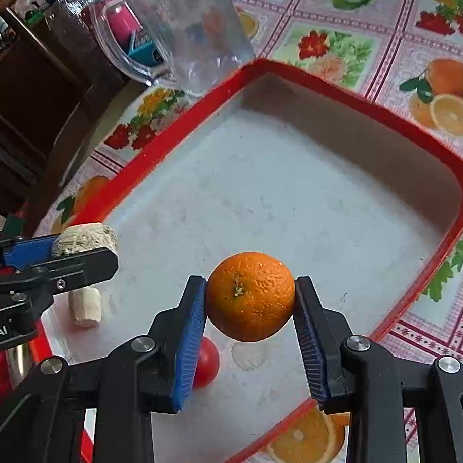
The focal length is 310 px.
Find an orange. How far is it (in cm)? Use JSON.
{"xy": [252, 289], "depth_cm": 10.4}
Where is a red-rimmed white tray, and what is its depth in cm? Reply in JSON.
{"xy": [283, 165], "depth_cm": 22.2}
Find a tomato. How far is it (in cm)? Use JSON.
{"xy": [207, 369], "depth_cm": 15.1}
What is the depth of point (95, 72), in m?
0.618
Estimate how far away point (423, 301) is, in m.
0.153
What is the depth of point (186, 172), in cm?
24.8
